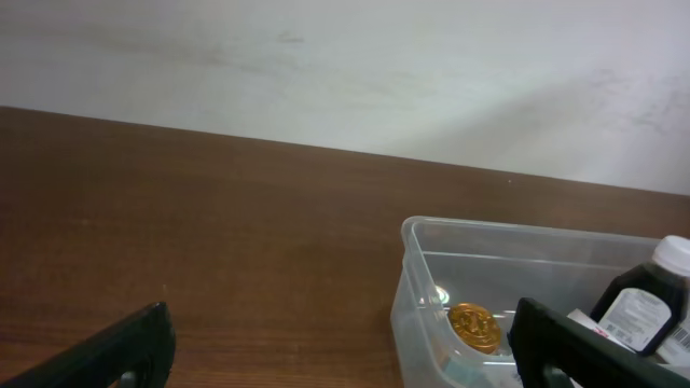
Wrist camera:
Operator: Check the distance from my fingertips to the dark bottle at (638, 312). Report lengths in m.
Robot: 0.336 metres
Operator: how much do we shift the wrist sideways to center the fingers on the container at (480, 263)
Report lengths in m.
Robot: 0.116 metres right
Operator: If the hand keeps moving straight where it points, how far until the fingertips are level with the container at (480, 263) (m)?
Robot: 0.174 metres
